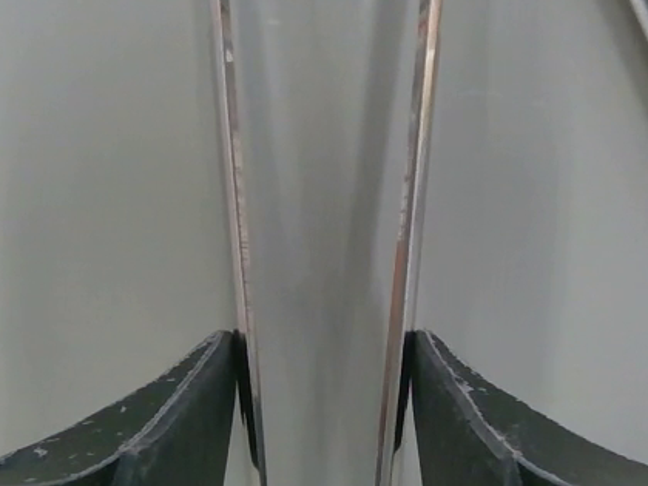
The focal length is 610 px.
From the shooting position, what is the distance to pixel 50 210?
18.4 cm

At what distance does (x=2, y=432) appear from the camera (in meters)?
0.180

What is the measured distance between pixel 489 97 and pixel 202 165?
3.50 inches

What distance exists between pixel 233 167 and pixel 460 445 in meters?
0.115

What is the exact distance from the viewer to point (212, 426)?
11.4 centimetres

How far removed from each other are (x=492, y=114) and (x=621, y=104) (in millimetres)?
39

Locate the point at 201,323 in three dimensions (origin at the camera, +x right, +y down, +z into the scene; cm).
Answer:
(-3.6, 2.4, 18.1)

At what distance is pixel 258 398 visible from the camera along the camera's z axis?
0.175 m

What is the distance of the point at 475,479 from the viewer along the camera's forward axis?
0.279ft

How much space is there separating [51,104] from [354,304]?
4.33 inches

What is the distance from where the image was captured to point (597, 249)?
179mm

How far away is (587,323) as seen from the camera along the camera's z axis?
7.01 inches

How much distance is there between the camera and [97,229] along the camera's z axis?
18.3cm

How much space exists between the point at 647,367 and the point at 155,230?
0.503 feet

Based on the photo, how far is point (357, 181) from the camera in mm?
182

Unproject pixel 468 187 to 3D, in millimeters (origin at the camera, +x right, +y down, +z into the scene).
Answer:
(43, -17, 181)

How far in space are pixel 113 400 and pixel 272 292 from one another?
57mm

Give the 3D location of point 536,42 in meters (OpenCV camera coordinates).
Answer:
(0.065, -0.061, 0.184)
